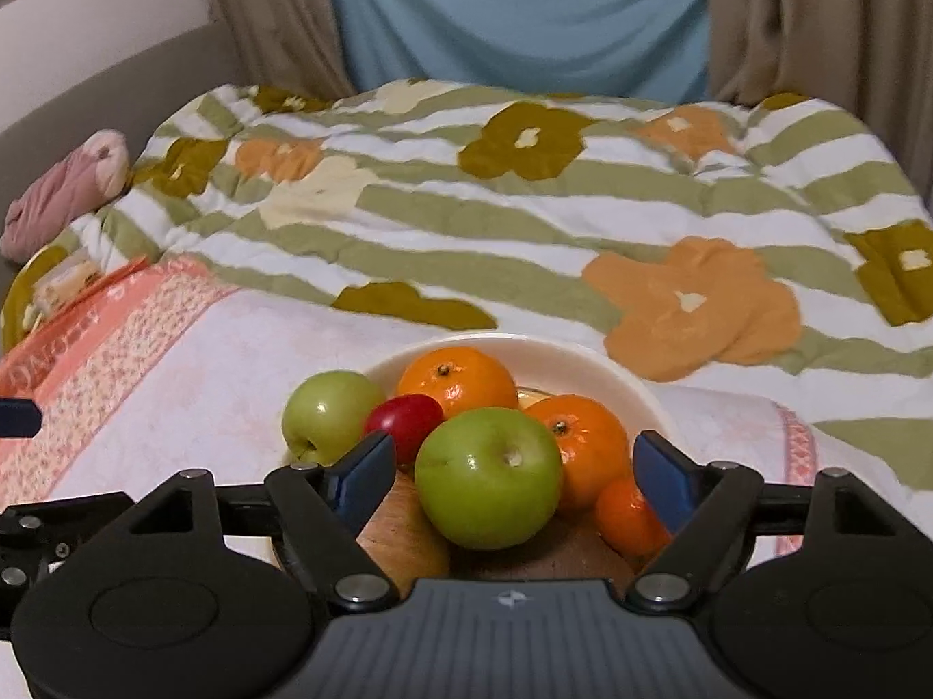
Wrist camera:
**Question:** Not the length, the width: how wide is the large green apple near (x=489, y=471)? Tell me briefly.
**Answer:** Close to 5.2 cm.

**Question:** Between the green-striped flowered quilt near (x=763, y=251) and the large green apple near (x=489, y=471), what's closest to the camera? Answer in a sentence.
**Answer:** The large green apple is closer.

